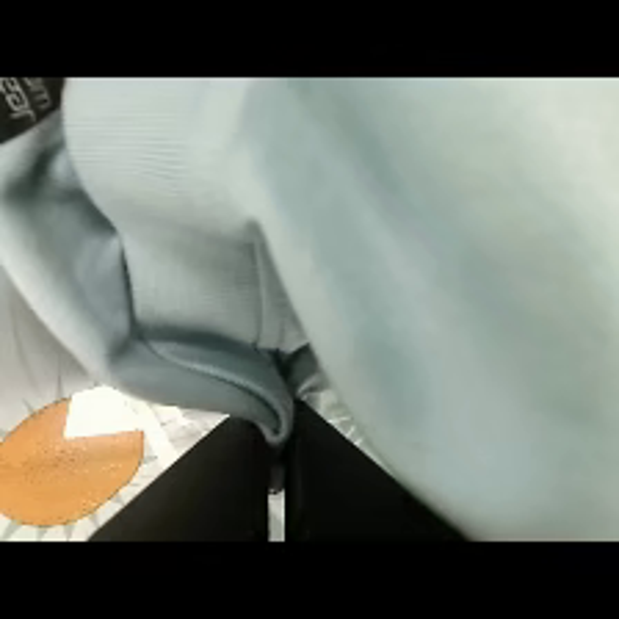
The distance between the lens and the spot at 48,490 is 16.4 cm.
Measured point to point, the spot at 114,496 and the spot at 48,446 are 2.5 cm apart.
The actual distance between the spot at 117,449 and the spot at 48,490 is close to 1.9 cm.
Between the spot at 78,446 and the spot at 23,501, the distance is 1.8 cm.
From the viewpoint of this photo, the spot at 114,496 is 17.5 cm away.
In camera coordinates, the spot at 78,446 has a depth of 16.4 cm.
